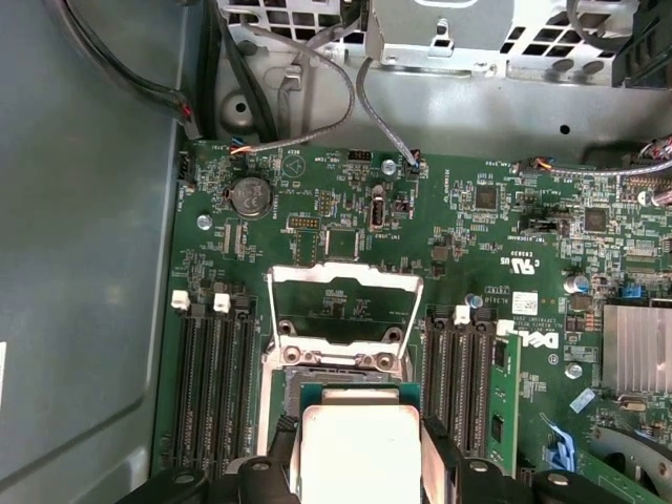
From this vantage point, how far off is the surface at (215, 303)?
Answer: From the viewpoint of this photo, the surface at (215, 303) is 0.195 meters away.
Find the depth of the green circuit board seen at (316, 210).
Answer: Judging by eye, the green circuit board seen at (316, 210) is 0.218 meters from the camera.
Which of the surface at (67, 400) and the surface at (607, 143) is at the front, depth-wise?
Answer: The surface at (67, 400) and the surface at (607, 143) differ in depth, and the closer of them is the surface at (67, 400).
